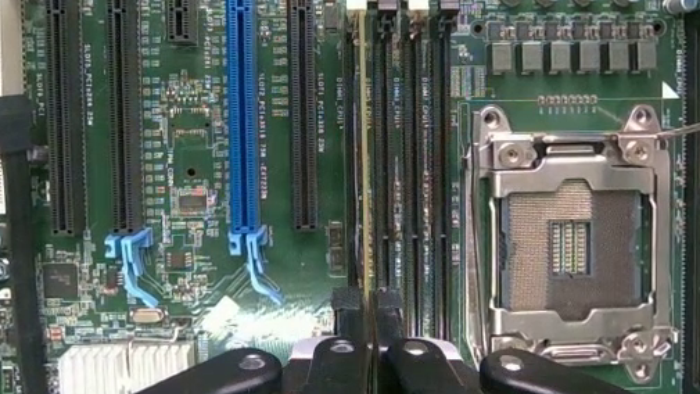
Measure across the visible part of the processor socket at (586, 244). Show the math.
Actual size ~ 7.6 cm
Opposite edges: (466, 244), (670, 244)
Size in the image = 670 - 466 = 204 px
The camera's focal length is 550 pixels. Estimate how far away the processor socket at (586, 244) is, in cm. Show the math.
Depth = focal length * actual size / size in the image = 550 * 7.6 / 204 = 20.5 cm
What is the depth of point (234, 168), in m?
0.186
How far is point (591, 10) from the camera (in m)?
0.197
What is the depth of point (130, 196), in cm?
18.7
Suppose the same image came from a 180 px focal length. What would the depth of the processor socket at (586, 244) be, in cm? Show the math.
Depth = focal length * actual size / size in the image = 180 * 7.6 / 204 = 6.7 cm
